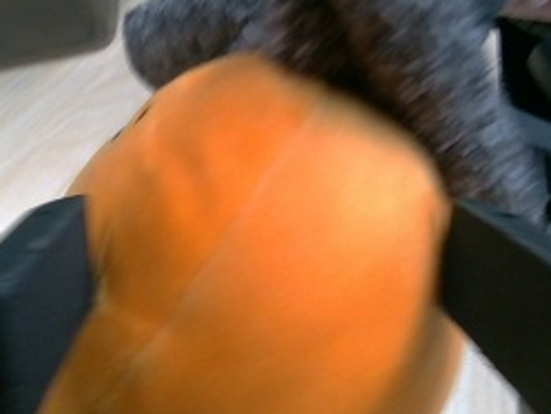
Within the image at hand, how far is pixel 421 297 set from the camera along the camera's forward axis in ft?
0.30

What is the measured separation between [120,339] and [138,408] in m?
0.01

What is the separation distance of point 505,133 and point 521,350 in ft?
0.15

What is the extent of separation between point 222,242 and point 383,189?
34 millimetres

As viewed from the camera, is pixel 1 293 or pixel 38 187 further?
pixel 38 187

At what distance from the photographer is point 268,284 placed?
0.08 metres

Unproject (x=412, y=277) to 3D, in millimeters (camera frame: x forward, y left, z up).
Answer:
(89, -24, -13)

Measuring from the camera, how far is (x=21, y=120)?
0.25 meters

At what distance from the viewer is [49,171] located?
236 mm

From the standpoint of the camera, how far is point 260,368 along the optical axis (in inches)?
3.11

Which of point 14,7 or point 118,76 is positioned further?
point 118,76

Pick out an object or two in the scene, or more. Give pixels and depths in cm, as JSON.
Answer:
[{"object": "orange ball", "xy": [253, 284], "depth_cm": 7.8}]

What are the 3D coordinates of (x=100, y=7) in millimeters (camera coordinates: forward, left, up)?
(284, 109, 124)

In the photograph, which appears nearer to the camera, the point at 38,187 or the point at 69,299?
the point at 69,299

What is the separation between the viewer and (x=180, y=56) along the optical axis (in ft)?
0.43

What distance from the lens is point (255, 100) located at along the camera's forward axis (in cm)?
9.6

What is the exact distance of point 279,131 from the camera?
94 mm
